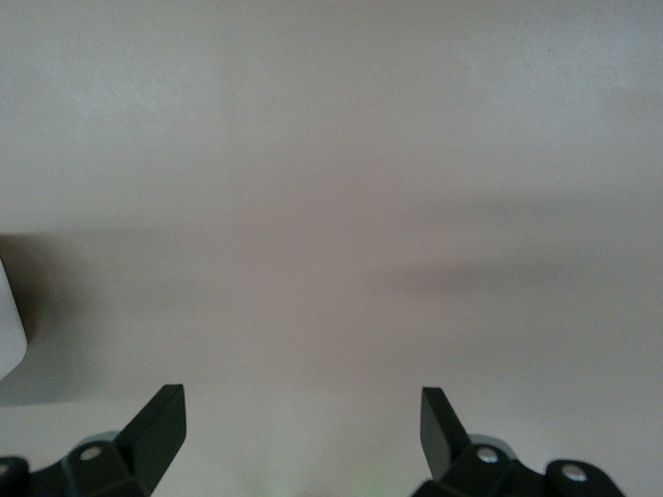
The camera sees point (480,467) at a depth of 3.9 inches.
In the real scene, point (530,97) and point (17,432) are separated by 33.8 inches, point to point.
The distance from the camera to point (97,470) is 3.9 inches.
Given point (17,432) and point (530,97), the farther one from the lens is point (17,432).
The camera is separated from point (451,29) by 17.9 inches.
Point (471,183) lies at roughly 19.9 inches from the camera.
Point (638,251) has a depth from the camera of 21.0 inches.
